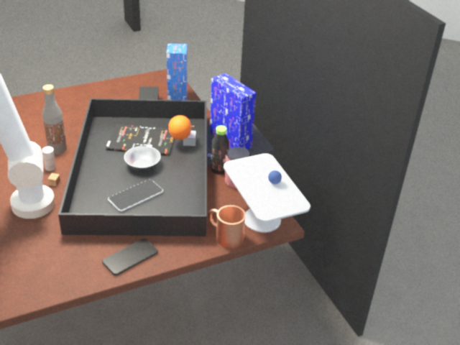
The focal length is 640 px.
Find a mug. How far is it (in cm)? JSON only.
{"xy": [227, 231], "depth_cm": 171.9}
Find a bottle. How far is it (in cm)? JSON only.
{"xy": [53, 122], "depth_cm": 198.8}
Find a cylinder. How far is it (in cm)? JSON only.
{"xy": [49, 158], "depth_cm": 196.2}
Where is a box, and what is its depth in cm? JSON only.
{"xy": [233, 110], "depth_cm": 203.5}
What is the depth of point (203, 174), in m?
2.01
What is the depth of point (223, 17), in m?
4.40
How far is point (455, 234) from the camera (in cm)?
275.2
